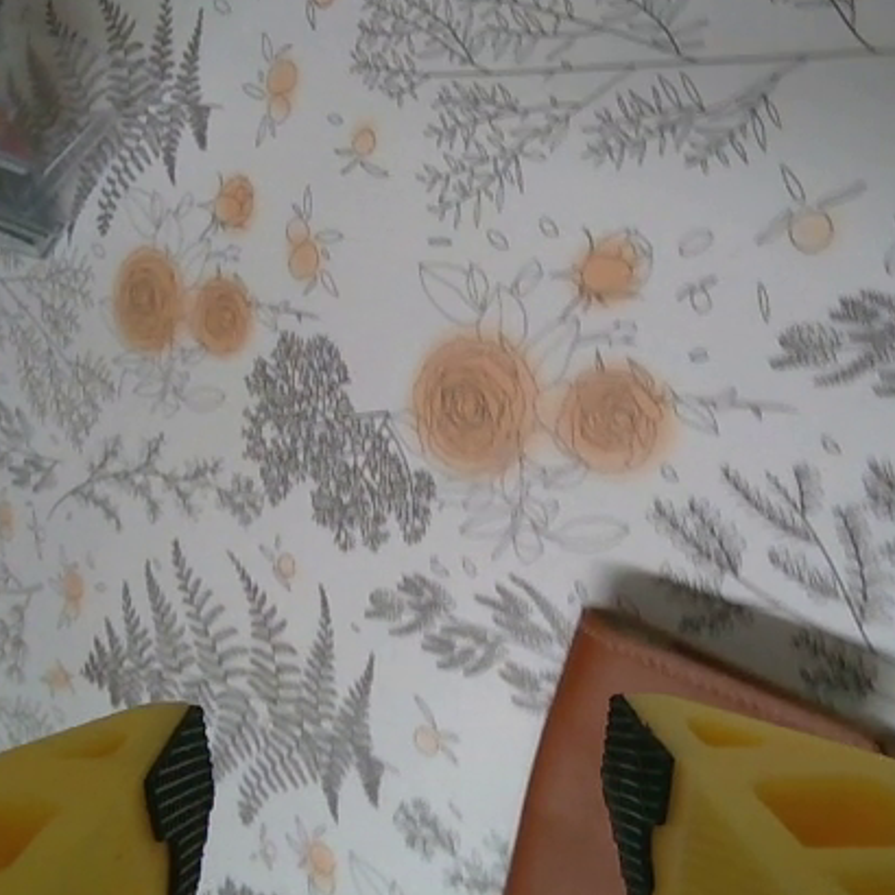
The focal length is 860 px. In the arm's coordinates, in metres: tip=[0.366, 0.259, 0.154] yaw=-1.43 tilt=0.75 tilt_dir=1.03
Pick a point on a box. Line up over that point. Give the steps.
Box: pixel (1, 129)
Going straight down, the gripper lands at: (738, 556)
Offset right in the picture ≈ -0.233 m
Offset up in the picture ≈ 0.138 m
Picture right, in the arm's axes = (cos(yaw), sin(yaw)) = (cos(-1.43), sin(-1.43)) = (0.140, -0.990)
Picture up, in the arm's axes = (-sin(yaw), cos(yaw)) = (0.990, 0.140)
Move = offset right × picture right + offset up × picture up = -0.233 × (0.140, -0.990) + 0.138 × (0.990, 0.140) = (0.104, 0.250) m
Target = tip + move = (0.366, 0.259) + (0.104, 0.250) = (0.470, 0.509) m
Length of the move = √(0.104² + 0.250²) = 0.271 m
Already lined up (within 0.02 m)? 0.271 ≥ 0.02, so no
